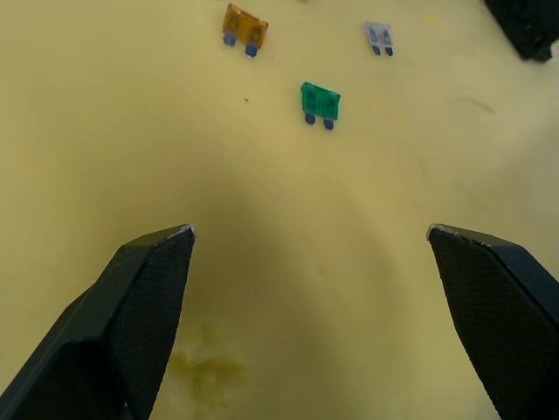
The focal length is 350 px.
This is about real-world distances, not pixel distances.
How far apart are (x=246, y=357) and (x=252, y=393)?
0.034ft

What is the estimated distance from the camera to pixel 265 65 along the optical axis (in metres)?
0.154

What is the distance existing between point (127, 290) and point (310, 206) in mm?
88

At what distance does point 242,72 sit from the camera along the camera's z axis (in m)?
0.148

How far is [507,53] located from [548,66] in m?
0.062

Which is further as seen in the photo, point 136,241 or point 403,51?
point 403,51

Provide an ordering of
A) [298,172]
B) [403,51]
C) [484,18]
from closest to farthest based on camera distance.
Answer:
[298,172] < [403,51] < [484,18]

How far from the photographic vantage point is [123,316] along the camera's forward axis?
0.061m

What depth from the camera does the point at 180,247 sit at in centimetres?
8.9

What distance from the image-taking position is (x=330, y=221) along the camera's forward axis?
0.463 ft

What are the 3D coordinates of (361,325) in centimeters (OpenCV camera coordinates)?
(3.1, 4.3, 12.7)

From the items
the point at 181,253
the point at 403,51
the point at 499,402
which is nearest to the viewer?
the point at 499,402

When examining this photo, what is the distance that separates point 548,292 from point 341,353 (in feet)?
0.238

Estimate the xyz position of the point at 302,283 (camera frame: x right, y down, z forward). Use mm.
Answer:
(9, 27, 126)

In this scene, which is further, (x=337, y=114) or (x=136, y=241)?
(x=337, y=114)

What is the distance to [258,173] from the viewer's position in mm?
135

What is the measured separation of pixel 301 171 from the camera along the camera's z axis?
143 mm

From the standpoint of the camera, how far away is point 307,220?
0.448 ft

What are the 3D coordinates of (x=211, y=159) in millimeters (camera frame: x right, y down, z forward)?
(-25, -18, 128)

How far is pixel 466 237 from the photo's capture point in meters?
0.083

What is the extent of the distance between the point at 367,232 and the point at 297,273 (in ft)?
0.127

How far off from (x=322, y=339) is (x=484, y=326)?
5.8cm

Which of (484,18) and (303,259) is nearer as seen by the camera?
(303,259)
